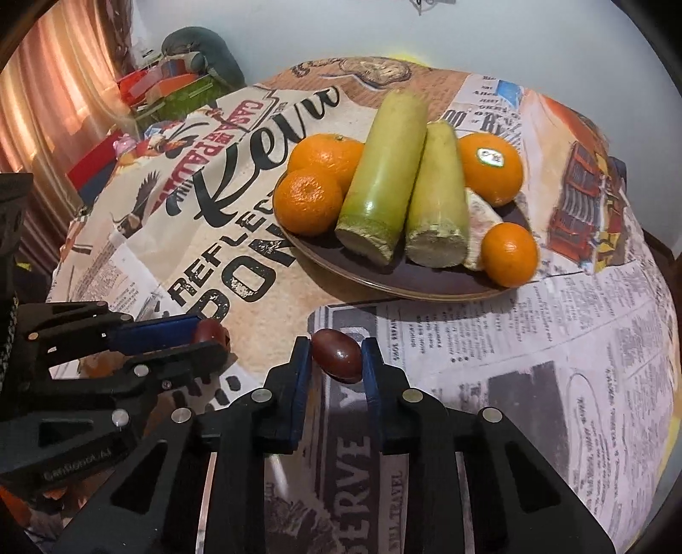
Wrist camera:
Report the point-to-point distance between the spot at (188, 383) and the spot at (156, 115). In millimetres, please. 1530 millimetres.
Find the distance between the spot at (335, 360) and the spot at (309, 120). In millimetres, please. 288 millimetres.
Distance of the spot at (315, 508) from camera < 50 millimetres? No.
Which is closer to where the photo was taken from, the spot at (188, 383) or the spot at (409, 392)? The spot at (409, 392).
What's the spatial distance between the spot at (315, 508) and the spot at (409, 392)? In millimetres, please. 71 millimetres.
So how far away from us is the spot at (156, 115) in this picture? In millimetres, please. 951 millimetres.
